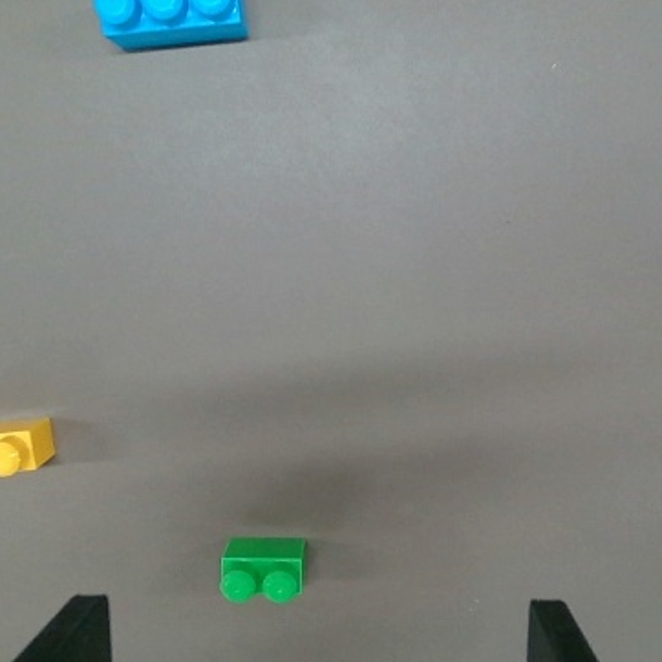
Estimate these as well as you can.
### After turning the image a quarter turn counterclockwise, would the block seen at (156, 13) sit below or above the green two-stud brick seen at (266, 567)?
below

### Which border of the frame, left or right, lies furthest from the block seen at (156, 13)?
right

### With y measured upward from the image's bottom edge, is the y of the green two-stud brick seen at (266, 567) greater than the y of the block seen at (156, 13)?
no

